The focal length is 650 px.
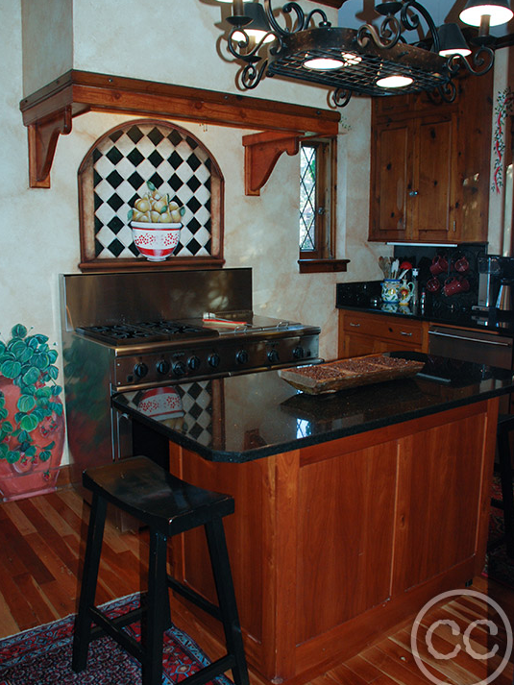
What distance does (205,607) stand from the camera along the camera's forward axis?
204 cm

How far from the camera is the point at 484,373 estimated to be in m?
2.59

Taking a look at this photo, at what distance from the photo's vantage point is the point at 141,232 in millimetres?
3614

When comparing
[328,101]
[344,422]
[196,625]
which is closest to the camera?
[344,422]

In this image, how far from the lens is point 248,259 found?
4.21 meters

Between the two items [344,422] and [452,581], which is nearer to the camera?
[344,422]

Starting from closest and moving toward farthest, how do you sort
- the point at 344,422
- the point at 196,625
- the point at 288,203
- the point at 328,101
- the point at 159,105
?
the point at 344,422
the point at 196,625
the point at 159,105
the point at 328,101
the point at 288,203

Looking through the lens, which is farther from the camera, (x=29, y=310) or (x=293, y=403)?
(x=29, y=310)

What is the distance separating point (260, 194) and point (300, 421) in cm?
254

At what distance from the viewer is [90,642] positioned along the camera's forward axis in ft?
7.13

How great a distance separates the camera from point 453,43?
215 centimetres

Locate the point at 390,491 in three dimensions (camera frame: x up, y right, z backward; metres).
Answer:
(-0.50, 0.45, -2.21)

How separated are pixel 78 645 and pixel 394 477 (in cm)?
117

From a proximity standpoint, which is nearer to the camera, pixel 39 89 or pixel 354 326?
pixel 39 89

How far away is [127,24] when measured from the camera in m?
2.73

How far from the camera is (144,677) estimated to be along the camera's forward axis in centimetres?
177

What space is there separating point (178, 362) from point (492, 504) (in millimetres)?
1571

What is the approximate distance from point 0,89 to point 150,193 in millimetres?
903

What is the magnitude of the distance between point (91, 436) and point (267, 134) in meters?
1.94

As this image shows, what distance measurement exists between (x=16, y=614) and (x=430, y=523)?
1571mm

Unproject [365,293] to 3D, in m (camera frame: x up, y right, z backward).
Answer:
(0.37, 0.81, -4.89)

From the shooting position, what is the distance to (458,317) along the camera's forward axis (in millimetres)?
4054

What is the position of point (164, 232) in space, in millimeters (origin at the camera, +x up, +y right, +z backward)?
(620, -517, -3665)
